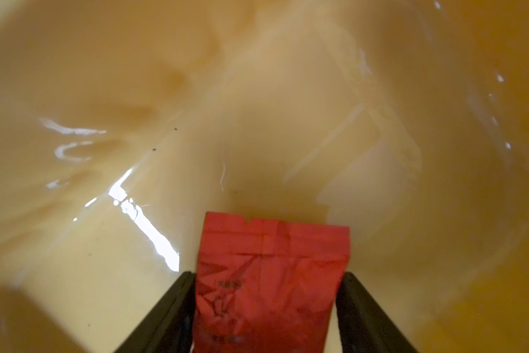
### sideways + vertical offset from gripper axis to the red bag at x=271, y=266
No need to be exact.
Right: 0.00 metres; up: 0.02 metres

